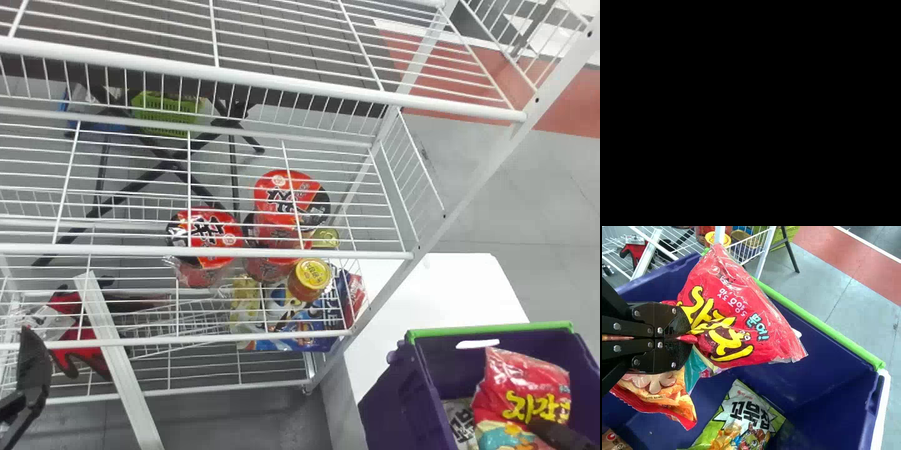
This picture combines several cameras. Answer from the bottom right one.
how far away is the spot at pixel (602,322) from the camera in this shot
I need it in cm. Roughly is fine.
10
